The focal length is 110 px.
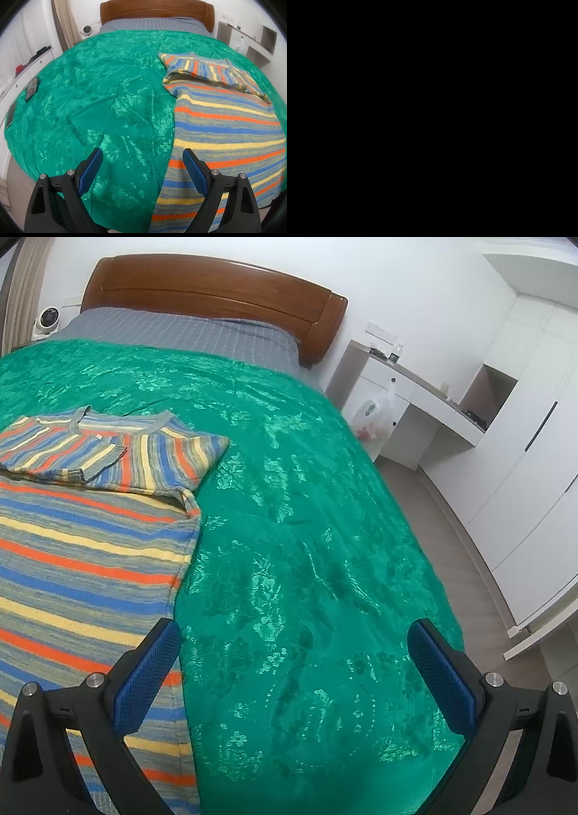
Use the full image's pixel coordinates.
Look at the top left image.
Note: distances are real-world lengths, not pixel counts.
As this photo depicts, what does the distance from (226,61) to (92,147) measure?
1.695 feet

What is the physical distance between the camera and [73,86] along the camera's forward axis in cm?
24.6

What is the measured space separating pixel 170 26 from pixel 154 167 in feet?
4.530

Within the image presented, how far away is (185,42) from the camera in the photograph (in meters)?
0.449

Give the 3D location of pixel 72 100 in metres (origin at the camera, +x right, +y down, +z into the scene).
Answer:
(-0.159, -0.041, 0.210)

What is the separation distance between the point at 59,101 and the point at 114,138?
194mm

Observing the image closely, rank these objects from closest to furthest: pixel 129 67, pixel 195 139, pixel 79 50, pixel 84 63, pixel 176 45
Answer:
pixel 195 139, pixel 129 67, pixel 84 63, pixel 176 45, pixel 79 50

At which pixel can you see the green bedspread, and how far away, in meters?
(89, 93), 0.216 meters

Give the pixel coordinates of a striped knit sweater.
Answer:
(224,129)

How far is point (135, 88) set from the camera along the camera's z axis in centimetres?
21.1

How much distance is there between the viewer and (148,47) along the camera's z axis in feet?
1.228

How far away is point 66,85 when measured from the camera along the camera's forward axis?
0.837 ft

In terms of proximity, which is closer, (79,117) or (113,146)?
(113,146)

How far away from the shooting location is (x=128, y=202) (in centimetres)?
10.7

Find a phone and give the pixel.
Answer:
(32,88)

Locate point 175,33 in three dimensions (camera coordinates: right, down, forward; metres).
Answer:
(0.255, -0.655, 0.631)

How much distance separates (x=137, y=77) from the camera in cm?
23.5

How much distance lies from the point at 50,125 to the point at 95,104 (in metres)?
0.115

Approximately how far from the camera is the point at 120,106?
18.5cm

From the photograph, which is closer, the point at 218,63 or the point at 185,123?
the point at 185,123
